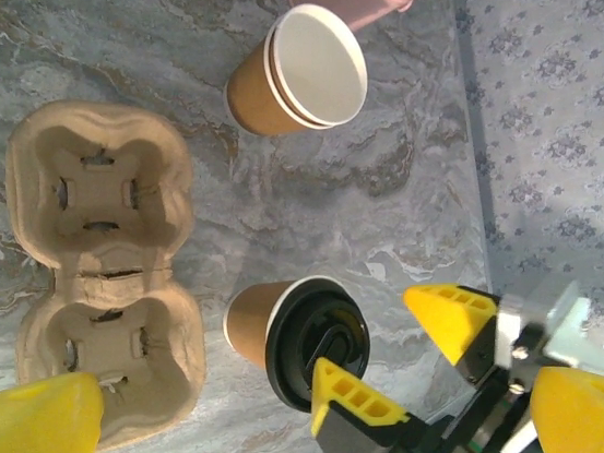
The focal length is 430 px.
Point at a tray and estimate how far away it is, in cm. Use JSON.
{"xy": [101, 254], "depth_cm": 26.0}
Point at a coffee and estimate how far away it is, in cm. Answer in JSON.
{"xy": [282, 324], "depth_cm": 28.7}
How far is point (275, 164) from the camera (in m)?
0.411
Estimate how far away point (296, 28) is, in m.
0.313
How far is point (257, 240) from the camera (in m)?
0.395
